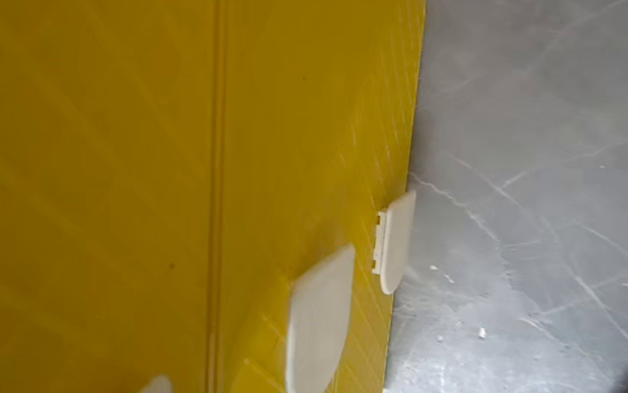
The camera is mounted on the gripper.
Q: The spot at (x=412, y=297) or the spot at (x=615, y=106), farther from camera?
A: spot at (x=412, y=297)
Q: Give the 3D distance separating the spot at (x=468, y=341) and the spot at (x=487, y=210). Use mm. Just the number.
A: 60
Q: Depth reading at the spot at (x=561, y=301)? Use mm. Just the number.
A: 218
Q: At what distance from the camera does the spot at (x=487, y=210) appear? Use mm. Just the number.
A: 223
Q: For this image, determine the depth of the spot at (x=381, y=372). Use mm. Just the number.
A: 244
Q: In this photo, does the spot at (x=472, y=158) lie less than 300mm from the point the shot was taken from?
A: Yes.
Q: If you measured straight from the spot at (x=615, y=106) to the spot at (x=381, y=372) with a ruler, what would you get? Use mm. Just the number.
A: 149
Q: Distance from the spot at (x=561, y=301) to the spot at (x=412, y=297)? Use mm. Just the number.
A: 64
